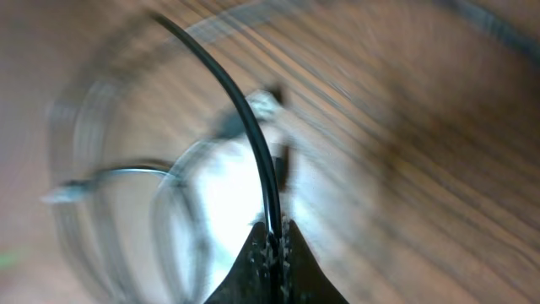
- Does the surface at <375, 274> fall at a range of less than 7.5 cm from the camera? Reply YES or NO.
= NO
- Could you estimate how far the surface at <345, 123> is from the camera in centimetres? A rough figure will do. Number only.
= 14
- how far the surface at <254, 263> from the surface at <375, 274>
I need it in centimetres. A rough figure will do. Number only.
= 11
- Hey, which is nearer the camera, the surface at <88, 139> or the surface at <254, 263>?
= surface at <254, 263>
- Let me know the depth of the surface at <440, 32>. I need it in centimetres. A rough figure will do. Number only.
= 12
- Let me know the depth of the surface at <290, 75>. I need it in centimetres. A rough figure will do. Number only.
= 15
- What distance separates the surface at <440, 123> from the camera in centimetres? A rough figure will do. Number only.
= 12
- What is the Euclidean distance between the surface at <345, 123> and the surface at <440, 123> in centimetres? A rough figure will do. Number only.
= 4
